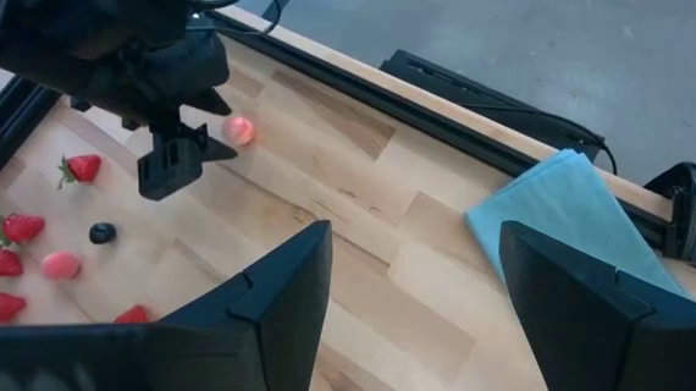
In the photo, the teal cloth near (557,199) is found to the right of the gripper.
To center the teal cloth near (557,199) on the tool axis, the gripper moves 0.133 m right and 0.087 m down.
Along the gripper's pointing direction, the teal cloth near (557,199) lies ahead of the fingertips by 0.211 m.
